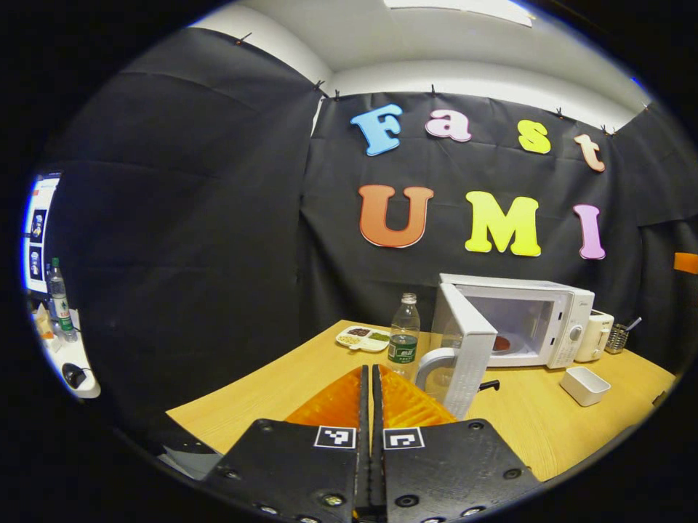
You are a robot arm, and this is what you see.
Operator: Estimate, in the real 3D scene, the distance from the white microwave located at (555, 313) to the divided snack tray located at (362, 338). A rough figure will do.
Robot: 52 centimetres
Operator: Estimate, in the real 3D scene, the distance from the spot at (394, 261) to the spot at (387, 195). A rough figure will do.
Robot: 31 centimetres
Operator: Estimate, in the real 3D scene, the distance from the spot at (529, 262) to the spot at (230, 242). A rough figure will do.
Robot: 111 centimetres
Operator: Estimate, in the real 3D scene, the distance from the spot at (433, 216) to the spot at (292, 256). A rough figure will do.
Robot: 60 centimetres
